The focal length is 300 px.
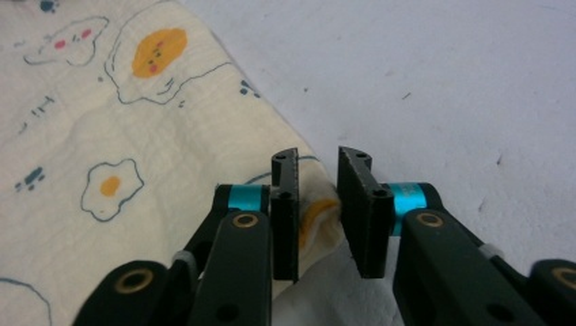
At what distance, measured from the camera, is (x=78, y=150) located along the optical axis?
0.482ft

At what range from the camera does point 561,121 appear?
103 millimetres

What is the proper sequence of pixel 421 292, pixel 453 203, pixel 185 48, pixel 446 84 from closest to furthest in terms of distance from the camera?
pixel 421 292
pixel 453 203
pixel 446 84
pixel 185 48

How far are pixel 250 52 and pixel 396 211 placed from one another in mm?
116

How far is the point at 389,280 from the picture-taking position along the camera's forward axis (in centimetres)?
8.4

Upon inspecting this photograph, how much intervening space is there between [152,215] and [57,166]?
84mm

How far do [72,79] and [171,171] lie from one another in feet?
0.414

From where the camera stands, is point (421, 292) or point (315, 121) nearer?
point (421, 292)

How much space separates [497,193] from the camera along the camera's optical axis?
96 mm

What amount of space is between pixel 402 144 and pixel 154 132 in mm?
103

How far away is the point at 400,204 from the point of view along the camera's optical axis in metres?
0.076

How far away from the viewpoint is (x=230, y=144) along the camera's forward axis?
0.346 feet

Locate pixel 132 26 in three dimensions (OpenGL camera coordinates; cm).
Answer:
(-10.0, 8.9, -19.0)

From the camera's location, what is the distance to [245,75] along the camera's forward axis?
14.6 centimetres

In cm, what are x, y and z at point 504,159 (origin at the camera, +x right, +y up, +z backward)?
(7.5, 0.1, -10.1)

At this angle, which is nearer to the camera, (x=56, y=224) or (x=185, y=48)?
(x=56, y=224)

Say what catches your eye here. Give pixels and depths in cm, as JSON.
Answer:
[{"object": "cloth", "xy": [102, 122], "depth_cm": 15.3}]

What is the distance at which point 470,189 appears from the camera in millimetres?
99
